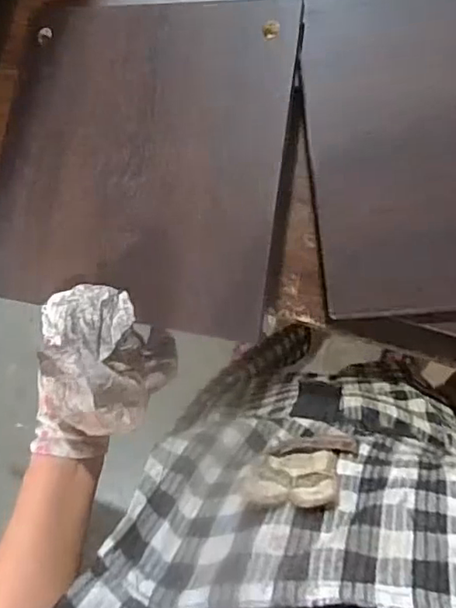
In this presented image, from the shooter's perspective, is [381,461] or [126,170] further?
[126,170]

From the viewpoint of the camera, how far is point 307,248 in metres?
0.50

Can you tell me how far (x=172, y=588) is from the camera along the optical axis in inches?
9.83

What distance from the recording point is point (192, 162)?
44.4cm

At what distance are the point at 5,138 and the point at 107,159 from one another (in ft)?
0.39

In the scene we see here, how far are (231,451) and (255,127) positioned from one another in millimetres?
245

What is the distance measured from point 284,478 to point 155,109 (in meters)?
0.32

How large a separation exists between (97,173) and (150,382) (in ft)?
0.61

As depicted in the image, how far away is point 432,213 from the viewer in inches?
18.50

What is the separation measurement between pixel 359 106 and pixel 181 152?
0.527 feet

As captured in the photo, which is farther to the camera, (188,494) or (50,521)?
(50,521)

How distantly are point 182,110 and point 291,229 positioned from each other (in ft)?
0.47

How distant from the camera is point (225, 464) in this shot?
12.76 inches

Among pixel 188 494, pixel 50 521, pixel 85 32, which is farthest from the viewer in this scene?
pixel 85 32

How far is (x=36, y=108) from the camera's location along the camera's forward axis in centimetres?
49.1

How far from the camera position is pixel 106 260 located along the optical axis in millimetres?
464

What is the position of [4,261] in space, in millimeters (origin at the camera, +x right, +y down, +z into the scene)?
(-199, -40, 480)

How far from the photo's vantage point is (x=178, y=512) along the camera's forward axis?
28.6 centimetres

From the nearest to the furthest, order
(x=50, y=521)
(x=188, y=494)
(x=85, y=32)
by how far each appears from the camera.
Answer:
(x=188, y=494) → (x=50, y=521) → (x=85, y=32)

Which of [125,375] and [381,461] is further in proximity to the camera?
[125,375]

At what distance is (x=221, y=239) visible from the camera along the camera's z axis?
0.43 metres

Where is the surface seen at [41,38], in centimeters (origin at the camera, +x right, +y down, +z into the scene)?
(-18.2, -26.0, 49.7)

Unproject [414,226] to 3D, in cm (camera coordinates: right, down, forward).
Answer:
(15.4, -6.9, 47.5)
